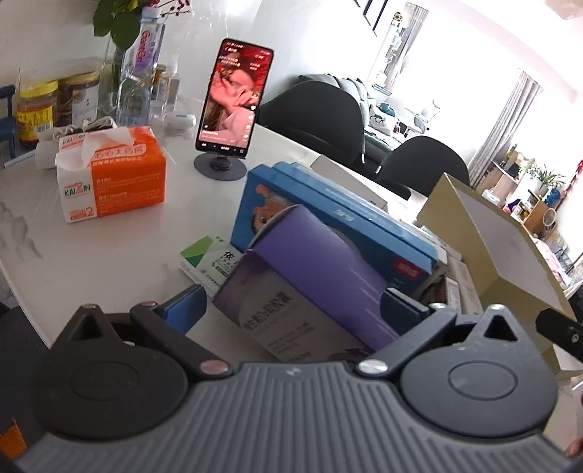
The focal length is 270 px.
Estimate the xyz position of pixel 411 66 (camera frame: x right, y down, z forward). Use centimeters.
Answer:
(197.7, -265.9, 368.2)

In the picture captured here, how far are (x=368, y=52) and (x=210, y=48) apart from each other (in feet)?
8.633

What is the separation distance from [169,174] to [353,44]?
2204mm

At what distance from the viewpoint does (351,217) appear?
21.9 cm

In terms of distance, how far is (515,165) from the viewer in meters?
3.339

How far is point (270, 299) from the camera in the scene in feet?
0.527

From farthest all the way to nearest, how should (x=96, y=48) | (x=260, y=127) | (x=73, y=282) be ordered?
(x=260, y=127), (x=96, y=48), (x=73, y=282)

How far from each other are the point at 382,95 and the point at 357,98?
168.0cm

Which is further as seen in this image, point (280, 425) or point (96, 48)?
point (96, 48)

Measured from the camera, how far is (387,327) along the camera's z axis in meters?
0.164

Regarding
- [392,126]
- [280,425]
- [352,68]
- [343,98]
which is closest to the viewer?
[280,425]

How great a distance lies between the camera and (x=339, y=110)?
3.670 ft

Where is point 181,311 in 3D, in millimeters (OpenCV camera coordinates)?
(-49, 38, 108)

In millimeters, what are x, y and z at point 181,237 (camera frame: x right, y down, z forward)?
(-122, 13, 280)

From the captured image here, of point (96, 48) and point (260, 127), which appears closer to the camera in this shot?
point (96, 48)

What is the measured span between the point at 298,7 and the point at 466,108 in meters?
4.107

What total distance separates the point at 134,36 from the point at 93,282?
33.7cm

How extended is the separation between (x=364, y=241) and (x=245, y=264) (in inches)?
3.98

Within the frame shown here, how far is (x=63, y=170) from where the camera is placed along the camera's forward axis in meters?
0.186

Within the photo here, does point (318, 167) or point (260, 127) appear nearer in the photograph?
point (318, 167)

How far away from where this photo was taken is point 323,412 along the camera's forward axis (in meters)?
0.045

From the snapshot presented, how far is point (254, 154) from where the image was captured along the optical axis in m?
0.486

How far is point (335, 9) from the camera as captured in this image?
1175mm
